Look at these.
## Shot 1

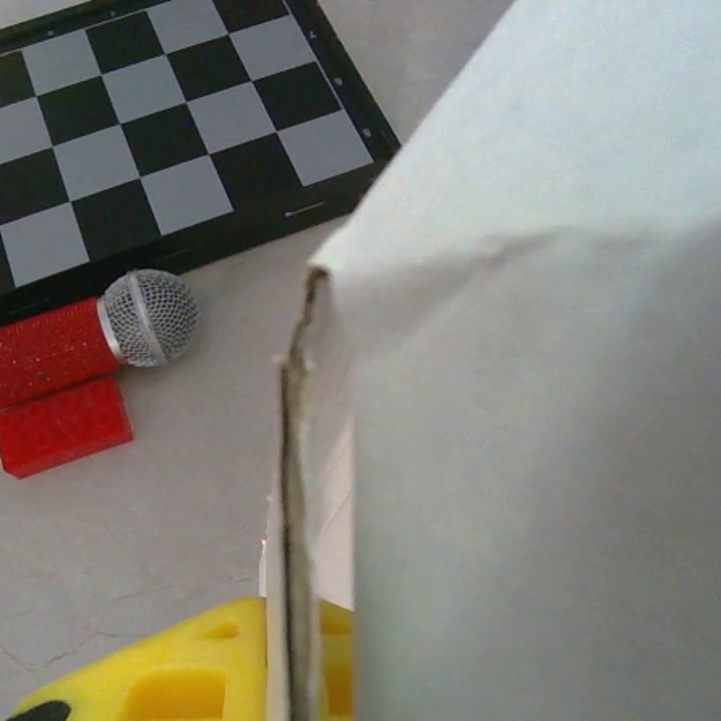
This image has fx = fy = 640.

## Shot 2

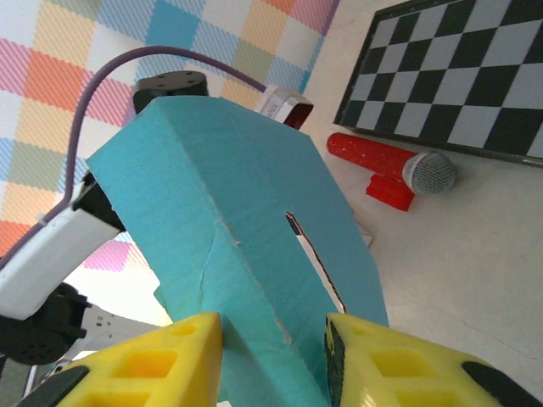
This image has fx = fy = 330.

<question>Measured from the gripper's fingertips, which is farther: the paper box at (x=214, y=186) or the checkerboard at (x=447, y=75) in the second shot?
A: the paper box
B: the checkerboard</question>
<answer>B</answer>
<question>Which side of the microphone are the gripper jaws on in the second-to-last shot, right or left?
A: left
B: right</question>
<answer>B</answer>
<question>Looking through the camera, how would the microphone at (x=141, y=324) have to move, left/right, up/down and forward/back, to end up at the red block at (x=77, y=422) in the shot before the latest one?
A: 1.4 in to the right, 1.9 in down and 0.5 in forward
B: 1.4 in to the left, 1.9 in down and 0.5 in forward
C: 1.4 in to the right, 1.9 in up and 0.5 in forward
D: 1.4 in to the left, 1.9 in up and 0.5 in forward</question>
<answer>B</answer>
